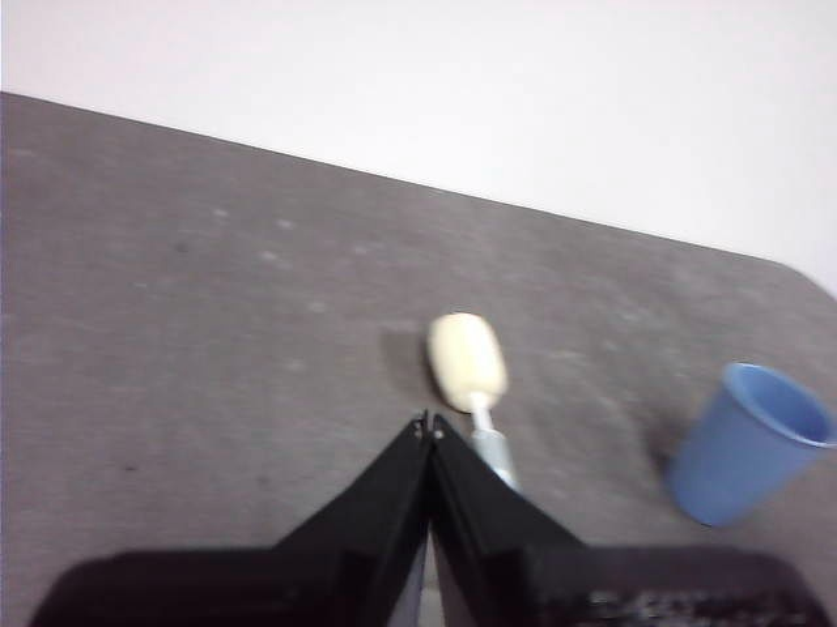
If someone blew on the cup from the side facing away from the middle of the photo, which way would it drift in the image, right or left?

left

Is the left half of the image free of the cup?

yes

